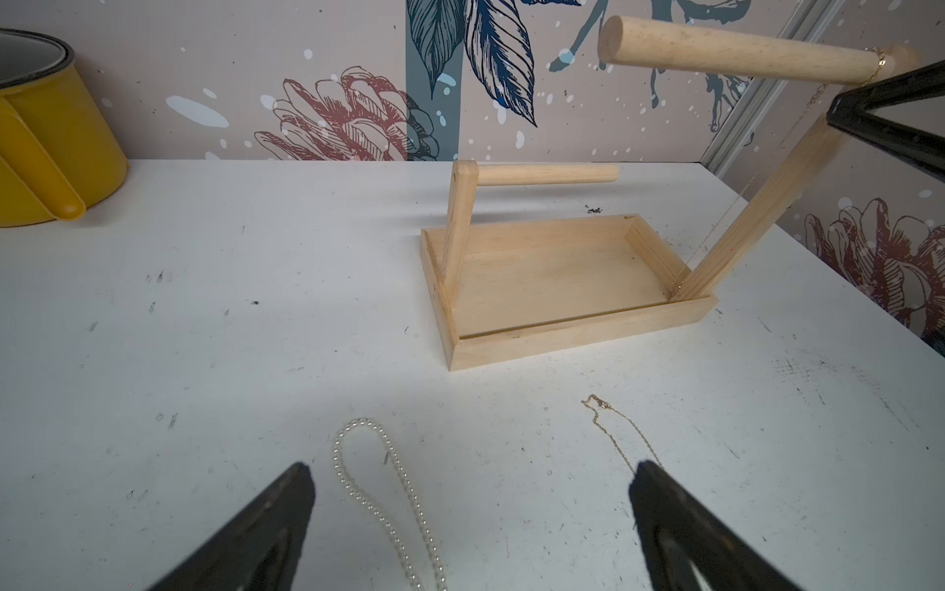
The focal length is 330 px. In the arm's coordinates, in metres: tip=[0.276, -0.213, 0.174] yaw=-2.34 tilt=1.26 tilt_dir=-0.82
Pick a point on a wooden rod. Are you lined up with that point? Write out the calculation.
Wooden rod: at (635, 42)
Going straight down, the gripper lands at: (428, 567)
Offset right in the image ~ 0.065 m
Offset up in the image ~ 0.154 m
Image right, in the arm's axes = (cos(yaw), sin(yaw)) = (cos(-2.34), sin(-2.34)) = (-0.696, -0.718)
Image up, in the arm's axes = (-sin(yaw), cos(yaw)) = (0.718, -0.696)
Move = offset right * image right + offset up * image up = 0.065 * (-0.696, -0.718) + 0.154 * (0.718, -0.696) = (0.065, -0.154) m
New position = tip + move = (0.276, -0.213) + (0.065, -0.154) = (0.341, -0.367) m
Distance to move = sqrt(0.065**2 + (-0.154)**2) = 0.167 m
Lined up (within 0.02 m)? 0.167 >= 0.02, so no
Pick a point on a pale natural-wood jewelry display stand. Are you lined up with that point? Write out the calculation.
Pale natural-wood jewelry display stand: at (543, 286)
Going straight down, the gripper lands at: (428, 567)
Offset right in the image ~ 0.112 m
Offset up in the image ~ 0.244 m
Image right, in the arm's axes = (cos(yaw), sin(yaw)) = (cos(-2.34), sin(-2.34)) = (-0.696, -0.718)
Image up, in the arm's axes = (-sin(yaw), cos(yaw)) = (0.718, -0.696)
Move = offset right * image right + offset up * image up = 0.112 * (-0.696, -0.718) + 0.244 * (0.718, -0.696) = (0.097, -0.250) m
New position = tip + move = (0.276, -0.213) + (0.097, -0.250) = (0.373, -0.463) m
Distance to move = sqrt(0.097**2 + (-0.250)**2) = 0.268 m
Lined up (within 0.02 m)? 0.268 >= 0.02, so no
